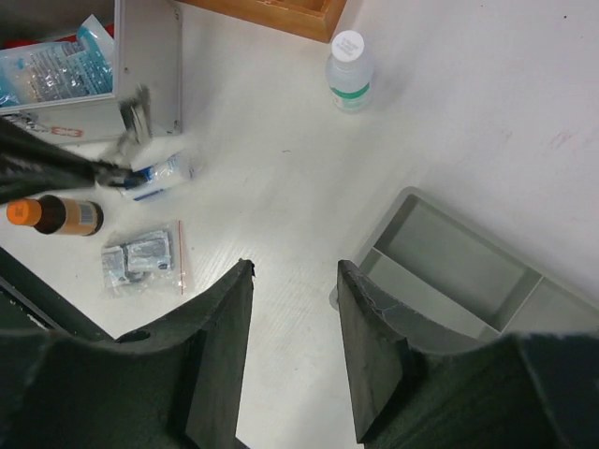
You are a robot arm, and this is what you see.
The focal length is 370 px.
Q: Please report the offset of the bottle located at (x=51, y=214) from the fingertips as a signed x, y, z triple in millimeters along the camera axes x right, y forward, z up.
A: (-267, 243, 29)
